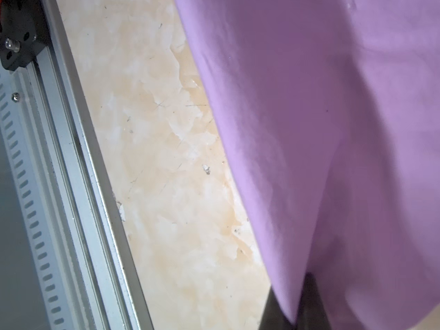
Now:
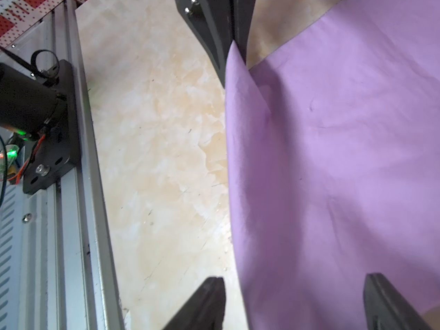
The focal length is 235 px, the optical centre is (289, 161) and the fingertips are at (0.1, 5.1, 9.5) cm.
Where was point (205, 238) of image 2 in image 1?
[181, 159]
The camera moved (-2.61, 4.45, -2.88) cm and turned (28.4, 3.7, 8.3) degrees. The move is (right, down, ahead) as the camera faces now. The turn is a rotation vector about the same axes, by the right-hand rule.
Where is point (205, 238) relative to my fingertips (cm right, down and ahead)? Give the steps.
Match in image 1: (181, 159)
Lens distortion: small, but non-square pixels can throw off triangulation
Depth by eye ~ 19.3 cm
Right of the camera ~ -6.9 cm
Down from the camera ~ 5.9 cm
Offset = (right, down, depth) - fingertips = (-6.9, 5.9, 19.3) - (0.1, 5.1, 9.5) = (-7.0, 0.8, 9.8) cm
If I closed now, would that point be between the fingertips? no
